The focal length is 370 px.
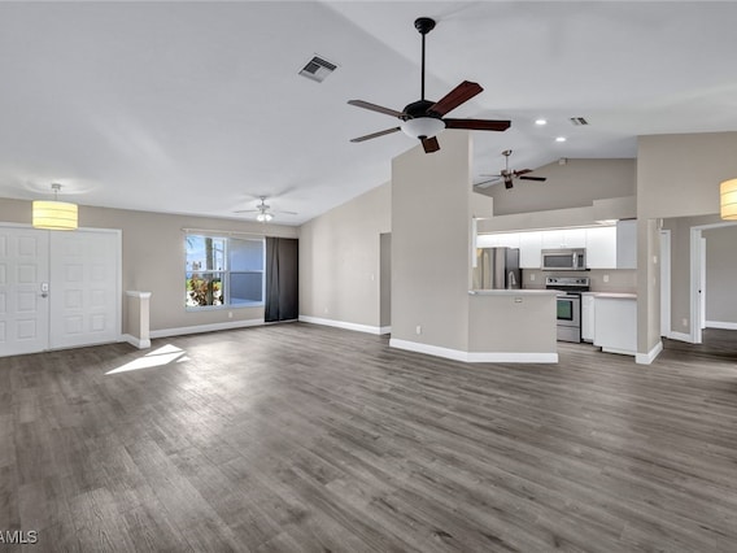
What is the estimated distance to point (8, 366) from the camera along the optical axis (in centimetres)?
521

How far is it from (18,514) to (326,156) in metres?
5.05

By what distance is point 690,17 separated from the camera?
8.77 feet

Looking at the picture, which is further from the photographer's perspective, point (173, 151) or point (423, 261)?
point (423, 261)

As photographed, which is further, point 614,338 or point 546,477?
point 614,338

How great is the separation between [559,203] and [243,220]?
6894mm

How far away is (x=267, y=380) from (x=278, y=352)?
5.17 ft

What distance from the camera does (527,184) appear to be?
7.67 metres

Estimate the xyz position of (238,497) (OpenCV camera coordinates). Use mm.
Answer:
(-795, 1344, 2231)

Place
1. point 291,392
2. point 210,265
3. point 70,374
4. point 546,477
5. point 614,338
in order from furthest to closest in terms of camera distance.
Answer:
1. point 210,265
2. point 614,338
3. point 70,374
4. point 291,392
5. point 546,477

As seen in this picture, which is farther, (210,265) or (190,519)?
(210,265)

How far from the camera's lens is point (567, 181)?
7.18 metres

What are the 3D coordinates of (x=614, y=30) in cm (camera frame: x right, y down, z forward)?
(192, -192, 291)

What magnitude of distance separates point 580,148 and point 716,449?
16.1 ft

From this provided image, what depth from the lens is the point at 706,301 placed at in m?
8.50

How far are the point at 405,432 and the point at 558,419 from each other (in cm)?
144

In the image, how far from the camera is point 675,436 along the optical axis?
3.05m

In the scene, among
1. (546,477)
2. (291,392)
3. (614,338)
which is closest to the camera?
(546,477)

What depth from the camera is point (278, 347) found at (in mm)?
6508

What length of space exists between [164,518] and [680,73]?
209 inches

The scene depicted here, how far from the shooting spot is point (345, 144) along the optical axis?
5.44 m

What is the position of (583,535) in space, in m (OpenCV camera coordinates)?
(1.11, 1.34, 1.93)

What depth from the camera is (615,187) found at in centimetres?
668
